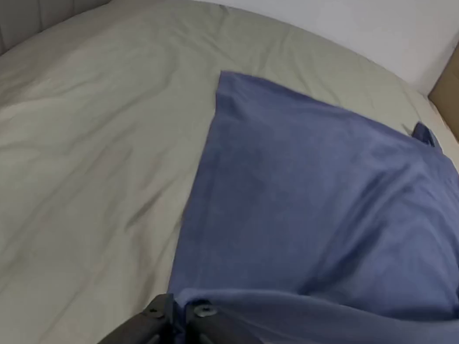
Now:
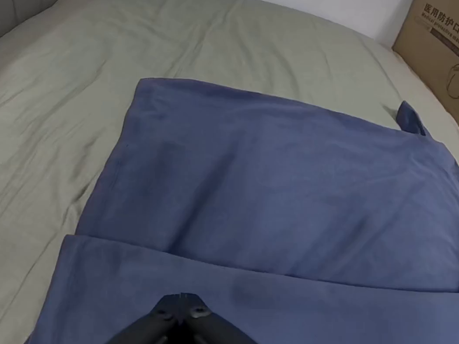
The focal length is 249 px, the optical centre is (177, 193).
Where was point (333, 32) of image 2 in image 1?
[377, 75]
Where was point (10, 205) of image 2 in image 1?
[72, 199]
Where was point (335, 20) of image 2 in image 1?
[379, 62]
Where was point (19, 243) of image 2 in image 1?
[81, 241]
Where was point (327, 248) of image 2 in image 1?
[370, 284]
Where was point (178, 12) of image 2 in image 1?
[237, 33]
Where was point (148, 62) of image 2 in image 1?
[215, 80]
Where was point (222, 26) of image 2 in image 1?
[280, 55]
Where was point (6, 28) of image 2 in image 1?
[62, 17]
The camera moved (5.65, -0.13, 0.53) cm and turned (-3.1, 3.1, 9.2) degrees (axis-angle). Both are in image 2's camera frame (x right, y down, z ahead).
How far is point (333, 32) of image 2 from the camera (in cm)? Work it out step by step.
Match in image 1: (377, 75)
Lens distortion: too large to triangulate
Depth: about 62.6 cm
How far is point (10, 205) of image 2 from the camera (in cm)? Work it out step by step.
Match in image 1: (72, 199)
Lens distortion: too large to triangulate
Depth: about 21.2 cm
